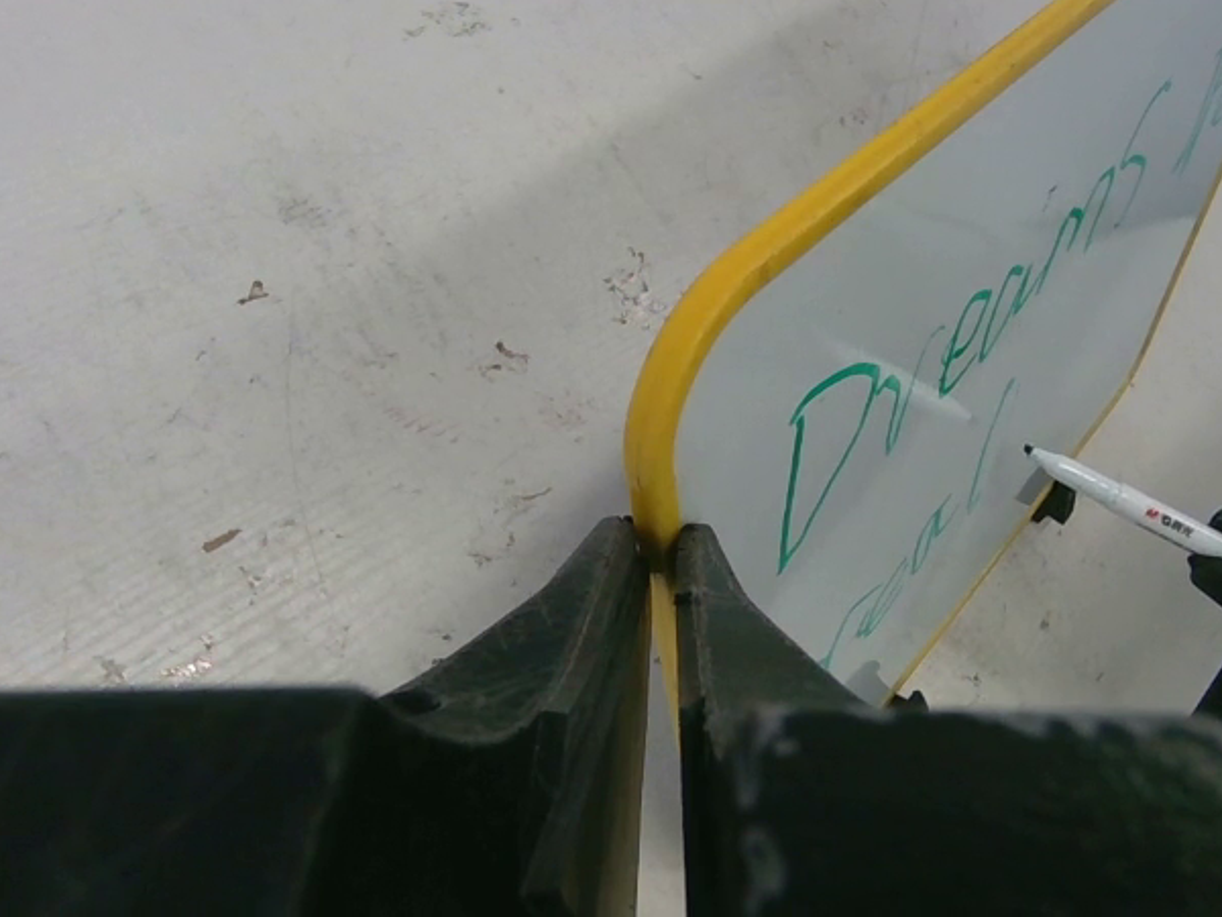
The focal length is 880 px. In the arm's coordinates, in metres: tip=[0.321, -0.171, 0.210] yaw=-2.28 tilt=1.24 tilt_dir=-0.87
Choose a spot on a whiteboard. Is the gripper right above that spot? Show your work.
Whiteboard: at (907, 335)
Going straight down, the gripper lands at: (445, 639)
Error right in the picture: about 0.052 m
Error up in the picture: about 0.047 m
Picture right, in the arm's axes = (cos(yaw), sin(yaw)) = (cos(-2.28), sin(-2.28)) = (-0.651, -0.759)
Picture up, in the arm's axes = (-sin(yaw), cos(yaw)) = (0.759, -0.651)
Move = error right * picture right + error up * picture up = 0.052 * (-0.651, -0.759) + 0.047 * (0.759, -0.651) = (0.002, -0.070) m
Target = tip + move = (0.321, -0.171) + (0.002, -0.070) = (0.323, -0.241) m
Distance to move = sqrt(0.002^2 + (-0.070)^2) = 0.070 m
Lined up (within 0.02 m)? 0.070 >= 0.02, so no
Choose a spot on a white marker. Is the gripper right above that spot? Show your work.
White marker: at (1123, 500)
Going straight down, the gripper lands at: (445, 639)
Error right in the picture: about 0.185 m
Error up in the picture: about 0.040 m
Picture right, in the arm's axes = (cos(yaw), sin(yaw)) = (cos(-2.28), sin(-2.28)) = (-0.651, -0.759)
Picture up, in the arm's axes = (-sin(yaw), cos(yaw)) = (0.759, -0.651)
Move = error right * picture right + error up * picture up = 0.185 * (-0.651, -0.759) + 0.040 * (0.759, -0.651) = (-0.090, -0.166) m
Target = tip + move = (0.321, -0.171) + (-0.090, -0.166) = (0.231, -0.337) m
Distance to move = sqrt((-0.090)^2 + (-0.166)^2) = 0.189 m
Lined up (within 0.02 m)? 0.189 >= 0.02, so no
